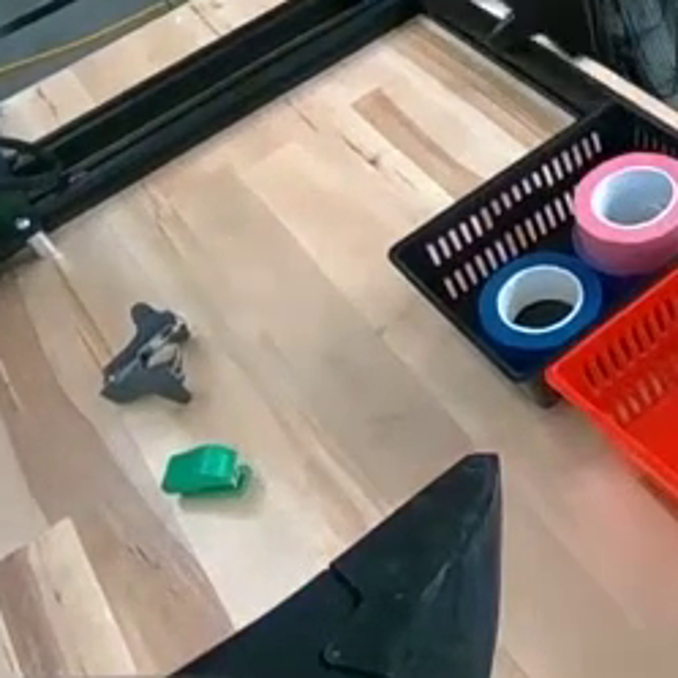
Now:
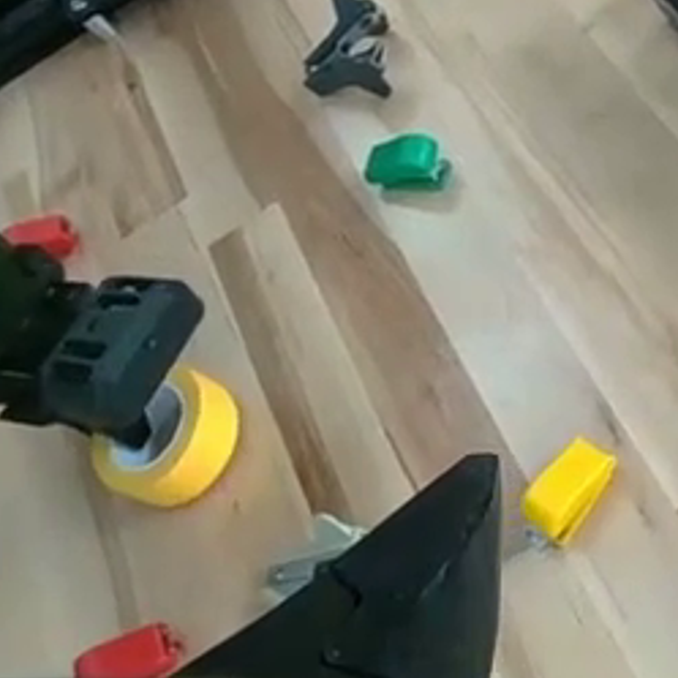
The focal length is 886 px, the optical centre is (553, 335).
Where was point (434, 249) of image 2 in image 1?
[233, 555]
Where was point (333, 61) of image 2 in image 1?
[132, 370]
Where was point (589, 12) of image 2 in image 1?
[382, 317]
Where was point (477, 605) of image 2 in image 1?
on the gripper
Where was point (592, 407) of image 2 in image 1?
out of view
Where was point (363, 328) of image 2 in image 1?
[157, 649]
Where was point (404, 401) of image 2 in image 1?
out of view
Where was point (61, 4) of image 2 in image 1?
out of view
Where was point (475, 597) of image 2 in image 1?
on the gripper
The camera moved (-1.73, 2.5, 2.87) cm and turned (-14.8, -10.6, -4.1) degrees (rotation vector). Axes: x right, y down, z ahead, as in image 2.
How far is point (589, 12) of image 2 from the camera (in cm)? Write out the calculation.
In image 1: (382, 317)
Lens distortion: small
Corrected for the turn = (382, 317) rotated by (14.8, 10.6, 4.1) degrees = (555, 77)
Shift in y = 77 - 12 = 65 px
Pixels from centre = 77 - 335 = -258 px
Depth = (focal length × move down - pixels from centre × move ahead) / shift = (886 × 2.5 - (-258) × 2.87) / 65 = (2215 - (-740.46)) / 65 = 2955.46 / 65 = 45.5 cm
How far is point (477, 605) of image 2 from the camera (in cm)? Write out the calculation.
In image 1: it moves with the camera, so can't triangulate
Depth by eye ≈ 8.6 cm
